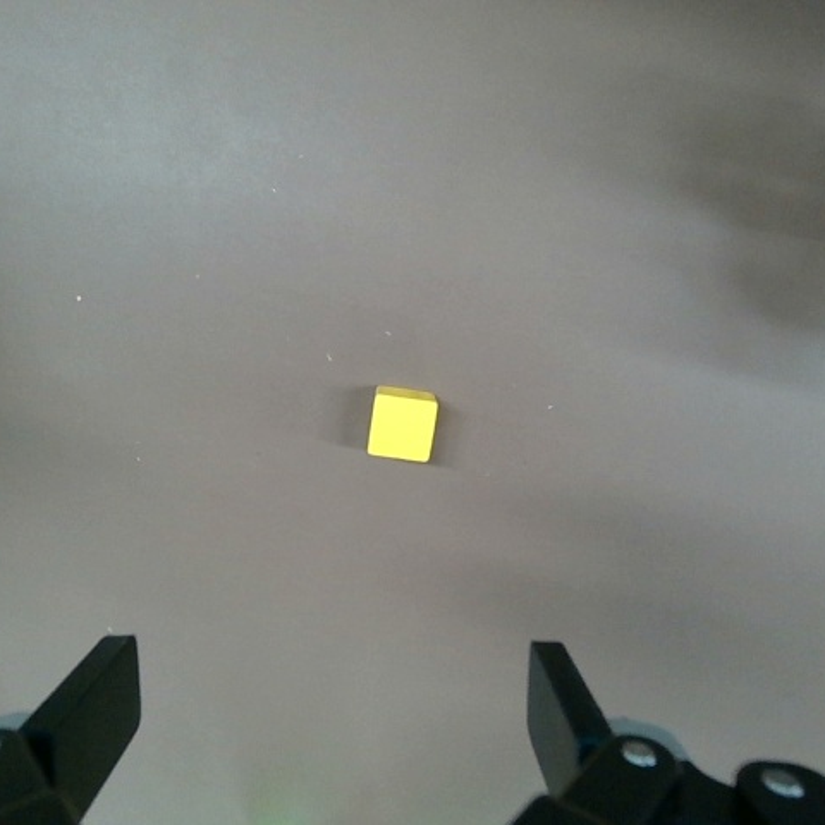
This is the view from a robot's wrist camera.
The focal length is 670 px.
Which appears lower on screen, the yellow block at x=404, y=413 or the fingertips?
the fingertips
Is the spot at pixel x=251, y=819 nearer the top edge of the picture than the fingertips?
no
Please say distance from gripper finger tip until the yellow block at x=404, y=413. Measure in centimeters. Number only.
36
